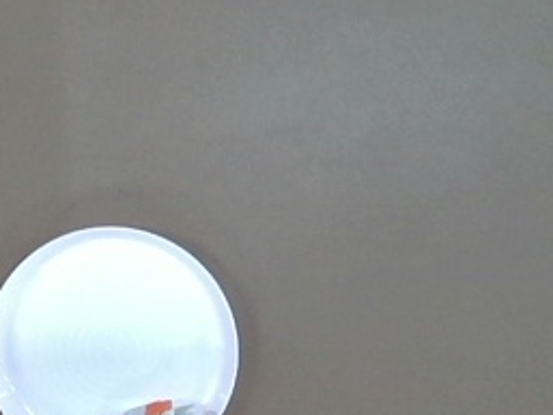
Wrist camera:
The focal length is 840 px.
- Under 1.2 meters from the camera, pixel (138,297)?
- Yes
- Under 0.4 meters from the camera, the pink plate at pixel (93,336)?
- No
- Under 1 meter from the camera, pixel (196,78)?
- Yes
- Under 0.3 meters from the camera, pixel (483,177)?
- No
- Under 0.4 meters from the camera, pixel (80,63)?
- No
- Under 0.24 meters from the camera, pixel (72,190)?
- No
